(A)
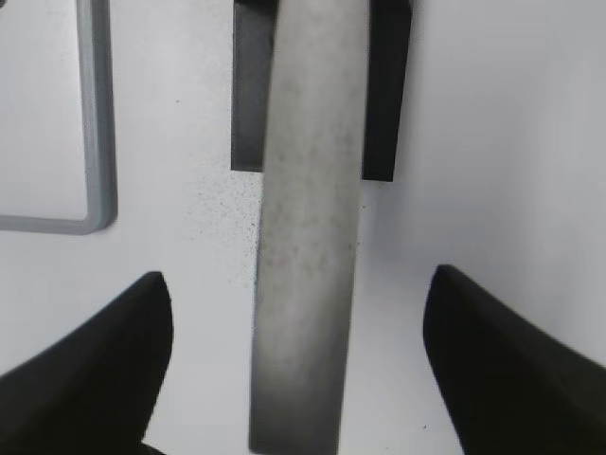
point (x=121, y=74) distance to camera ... 8.6 inches.
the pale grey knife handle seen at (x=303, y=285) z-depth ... 3.6 inches.
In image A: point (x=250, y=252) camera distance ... 9.5 inches.
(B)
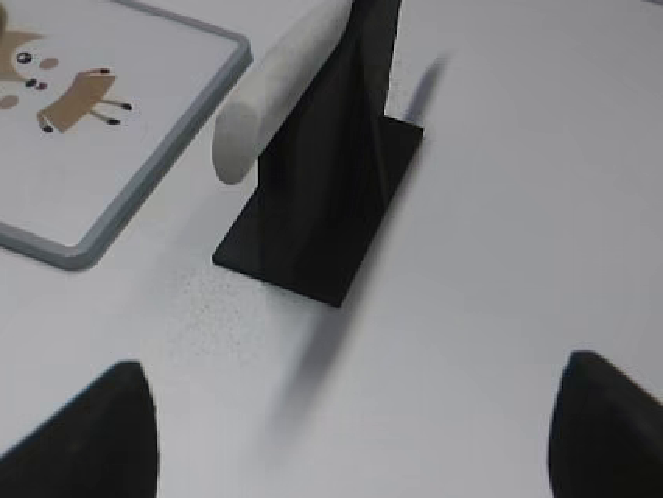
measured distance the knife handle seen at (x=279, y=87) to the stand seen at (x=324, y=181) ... 4.1 inches.
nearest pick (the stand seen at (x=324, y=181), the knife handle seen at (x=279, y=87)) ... The knife handle.
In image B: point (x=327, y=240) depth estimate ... 17.1 inches.
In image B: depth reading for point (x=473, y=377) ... 15.3 inches.
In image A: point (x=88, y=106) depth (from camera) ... 8.5 inches.
